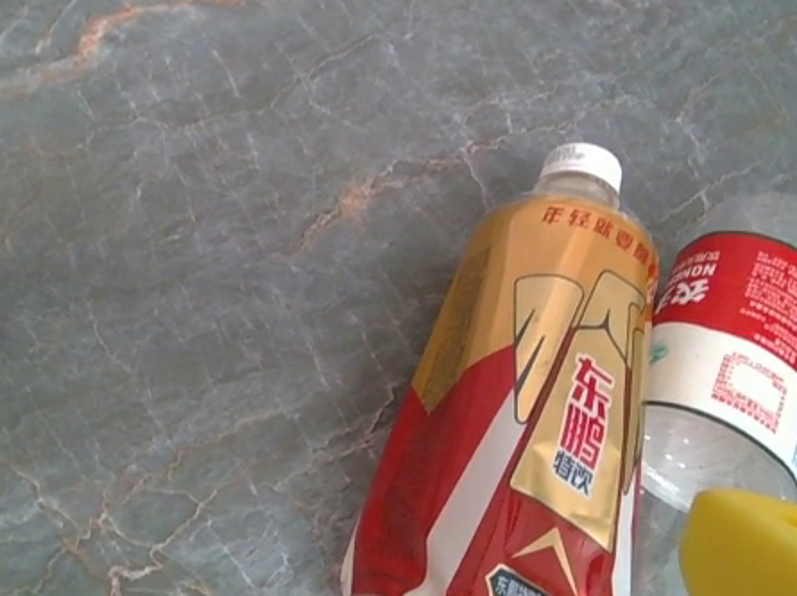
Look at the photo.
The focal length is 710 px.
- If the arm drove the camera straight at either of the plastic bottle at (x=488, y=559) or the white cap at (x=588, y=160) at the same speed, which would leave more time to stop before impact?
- the white cap
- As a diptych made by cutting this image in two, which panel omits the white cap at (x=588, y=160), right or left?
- left
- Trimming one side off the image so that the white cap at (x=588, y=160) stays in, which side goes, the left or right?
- left
